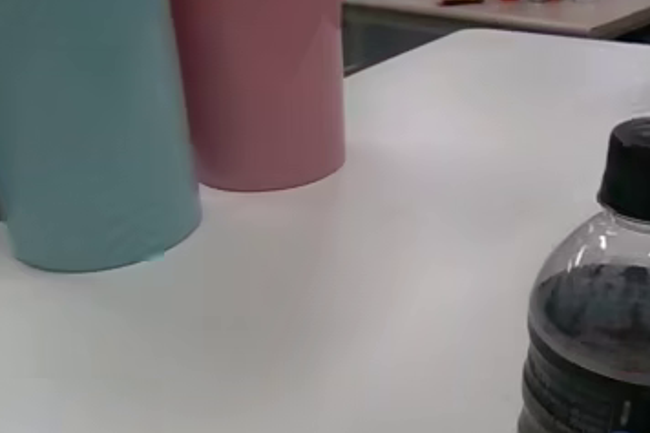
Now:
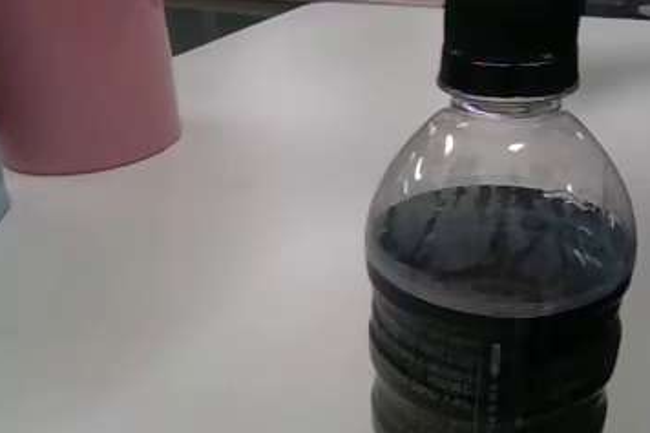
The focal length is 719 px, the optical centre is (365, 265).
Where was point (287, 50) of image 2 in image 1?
[442, 78]
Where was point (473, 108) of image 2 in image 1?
[624, 223]
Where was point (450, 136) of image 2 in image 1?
[604, 237]
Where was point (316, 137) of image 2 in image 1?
[467, 171]
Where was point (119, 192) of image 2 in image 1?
[293, 211]
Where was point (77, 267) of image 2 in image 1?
[260, 278]
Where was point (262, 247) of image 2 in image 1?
[417, 274]
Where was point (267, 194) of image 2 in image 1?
[422, 224]
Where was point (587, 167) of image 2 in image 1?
out of view
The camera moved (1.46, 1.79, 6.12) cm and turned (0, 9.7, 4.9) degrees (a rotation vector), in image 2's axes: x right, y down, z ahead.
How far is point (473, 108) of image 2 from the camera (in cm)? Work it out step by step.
Same point in image 1: (624, 223)
Lens distortion: small
Corrected for the turn = (624, 223) rotated by (0, -9.7, -4.9) degrees = (489, 209)
Disparity in y = 209 − 108 = 101 px
Pixels from centre = 209 − 265 = -56 px
Depth = (focal length × move down − pixels from centre × move ahead) / disparity = (719 × 1.79 − (-56) × 6.12) / 101 = (1287.01 − (-342.72)) / 101 = 1629.73 / 101 = 16.1 cm
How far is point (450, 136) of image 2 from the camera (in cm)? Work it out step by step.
Same point in image 1: (604, 237)
Lens distortion: small
Corrected for the turn = (604, 237) rotated by (0, -9.7, -4.9) degrees = (472, 224)
Disparity in y = 224 − 136 = 88 px
Pixels from centre = 224 − 265 = -41 px
Depth = (focal length × move down − pixels from centre × move ahead) / disparity = (719 × 1.79 − (-41) × 6.12) / 88 = (1287.01 − (-250.92)) / 88 = 1537.93 / 88 = 17.5 cm
